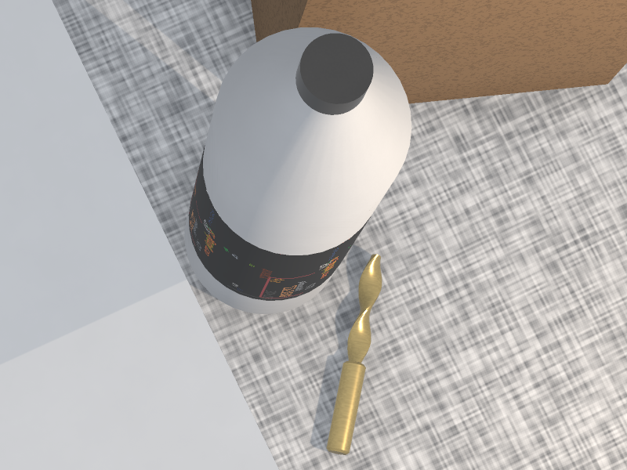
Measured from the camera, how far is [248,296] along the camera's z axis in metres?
1.045

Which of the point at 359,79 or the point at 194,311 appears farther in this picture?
the point at 194,311

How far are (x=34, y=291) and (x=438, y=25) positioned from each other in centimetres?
92.5

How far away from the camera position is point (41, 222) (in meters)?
1.852

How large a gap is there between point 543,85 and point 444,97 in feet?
0.188

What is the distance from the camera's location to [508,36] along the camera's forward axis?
3.347 feet

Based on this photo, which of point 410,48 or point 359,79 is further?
point 410,48

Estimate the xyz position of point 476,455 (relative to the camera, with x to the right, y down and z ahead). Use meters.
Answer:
(0.090, 0.121, 1.083)

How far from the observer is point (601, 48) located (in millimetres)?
1067

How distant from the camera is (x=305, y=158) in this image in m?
0.833

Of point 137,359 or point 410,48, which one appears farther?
point 137,359

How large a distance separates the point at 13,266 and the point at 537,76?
2.786ft

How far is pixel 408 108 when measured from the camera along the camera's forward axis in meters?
0.876

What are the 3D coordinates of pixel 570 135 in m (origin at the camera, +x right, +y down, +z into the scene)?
(0.147, -0.057, 1.131)

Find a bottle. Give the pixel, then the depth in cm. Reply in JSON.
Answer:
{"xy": [293, 167], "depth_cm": 83.8}

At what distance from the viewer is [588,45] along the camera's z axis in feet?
3.464

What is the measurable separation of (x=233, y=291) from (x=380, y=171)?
8.29 inches

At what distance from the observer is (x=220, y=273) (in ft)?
3.373
